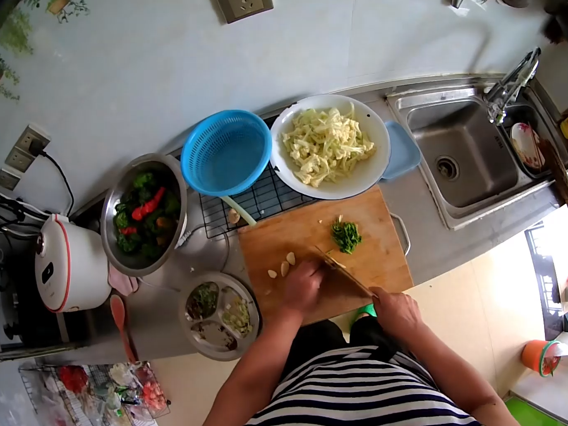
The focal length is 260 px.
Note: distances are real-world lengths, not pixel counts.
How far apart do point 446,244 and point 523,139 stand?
2.272 ft

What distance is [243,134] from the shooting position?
2.135ft

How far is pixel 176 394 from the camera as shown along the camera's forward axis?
136.7 cm

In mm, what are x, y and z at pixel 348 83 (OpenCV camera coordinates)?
(160, -348, 599)

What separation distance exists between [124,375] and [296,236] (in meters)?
1.230

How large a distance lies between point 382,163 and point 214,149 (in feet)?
1.358

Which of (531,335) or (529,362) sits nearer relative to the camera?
(529,362)

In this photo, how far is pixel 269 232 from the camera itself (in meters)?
0.585

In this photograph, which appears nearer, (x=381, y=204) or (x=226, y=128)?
(x=381, y=204)

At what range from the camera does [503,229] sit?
51.3 cm

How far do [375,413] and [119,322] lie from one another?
2.404 feet

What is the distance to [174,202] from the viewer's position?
1.825 ft

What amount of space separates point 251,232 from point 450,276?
47.42 inches

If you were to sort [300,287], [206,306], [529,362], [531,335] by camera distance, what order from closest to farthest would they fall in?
[300,287], [206,306], [529,362], [531,335]

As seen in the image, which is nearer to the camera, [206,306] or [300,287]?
[300,287]

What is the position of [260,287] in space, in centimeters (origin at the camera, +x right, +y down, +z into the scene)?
(-5.6, 16.8, 56.2)

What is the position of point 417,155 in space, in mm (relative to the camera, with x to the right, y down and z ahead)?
(349, -158, 600)

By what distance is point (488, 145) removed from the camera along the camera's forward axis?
69.4cm

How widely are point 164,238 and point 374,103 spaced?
0.666m

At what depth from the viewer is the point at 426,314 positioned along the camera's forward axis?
1.171m

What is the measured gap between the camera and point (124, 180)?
0.548 m

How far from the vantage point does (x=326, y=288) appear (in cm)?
52.8

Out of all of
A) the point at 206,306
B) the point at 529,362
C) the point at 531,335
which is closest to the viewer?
the point at 206,306
